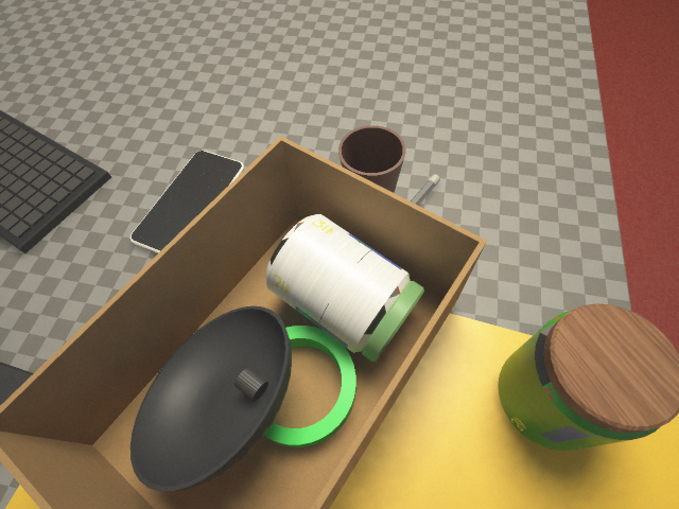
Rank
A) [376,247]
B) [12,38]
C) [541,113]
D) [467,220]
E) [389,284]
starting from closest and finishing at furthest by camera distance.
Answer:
[389,284], [376,247], [467,220], [541,113], [12,38]

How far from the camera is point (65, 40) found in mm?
669

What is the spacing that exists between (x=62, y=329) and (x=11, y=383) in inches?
2.41

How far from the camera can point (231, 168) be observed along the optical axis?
1.638 feet

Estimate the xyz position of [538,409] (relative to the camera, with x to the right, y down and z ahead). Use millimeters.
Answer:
(142, 111, 291)

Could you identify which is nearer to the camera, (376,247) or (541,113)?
(376,247)

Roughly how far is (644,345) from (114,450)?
0.417m

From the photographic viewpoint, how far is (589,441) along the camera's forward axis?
27.6 centimetres

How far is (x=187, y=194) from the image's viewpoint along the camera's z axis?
1.582ft

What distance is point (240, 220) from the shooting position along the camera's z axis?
372 mm

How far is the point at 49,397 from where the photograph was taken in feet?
0.937

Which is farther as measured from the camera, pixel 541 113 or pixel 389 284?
pixel 541 113

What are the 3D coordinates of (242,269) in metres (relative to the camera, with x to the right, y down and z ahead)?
(-0.100, 0.016, 0.420)

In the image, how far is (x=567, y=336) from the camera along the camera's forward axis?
269 millimetres

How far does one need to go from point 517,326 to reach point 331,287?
195mm

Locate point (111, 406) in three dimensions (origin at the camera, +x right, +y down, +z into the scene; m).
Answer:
(-0.196, 0.131, 0.351)

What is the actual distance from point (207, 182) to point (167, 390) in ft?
0.807

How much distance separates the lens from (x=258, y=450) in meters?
0.347

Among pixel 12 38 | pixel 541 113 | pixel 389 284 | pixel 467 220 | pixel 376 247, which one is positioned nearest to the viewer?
pixel 389 284

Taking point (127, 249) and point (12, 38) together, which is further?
point (12, 38)

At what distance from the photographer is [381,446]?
13.61 inches

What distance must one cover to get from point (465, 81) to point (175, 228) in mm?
434

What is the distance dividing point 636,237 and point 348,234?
1582 millimetres
